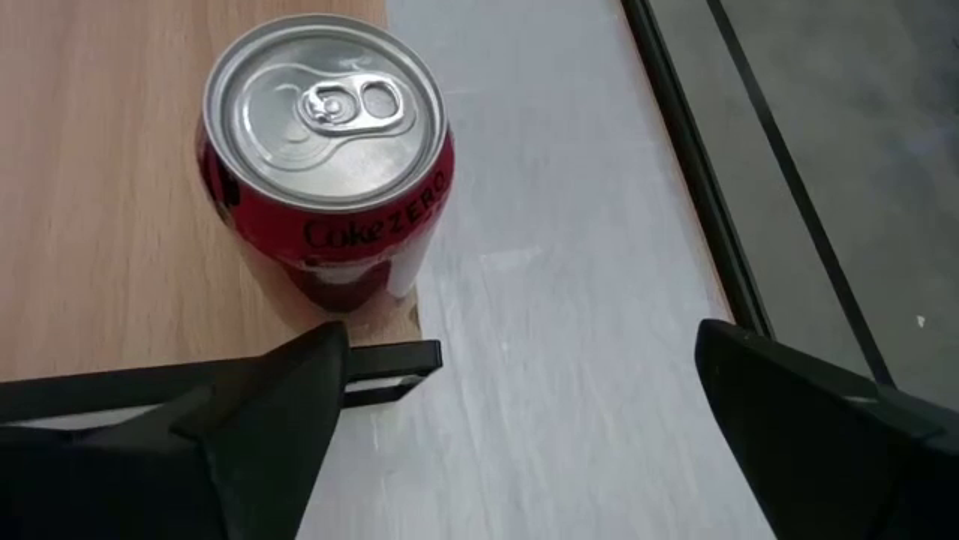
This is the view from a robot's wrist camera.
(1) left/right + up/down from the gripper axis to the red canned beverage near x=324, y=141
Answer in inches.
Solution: left: 1.8 in, then up: 1.7 in
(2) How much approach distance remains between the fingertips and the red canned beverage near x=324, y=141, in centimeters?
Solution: roughly 1.8 cm
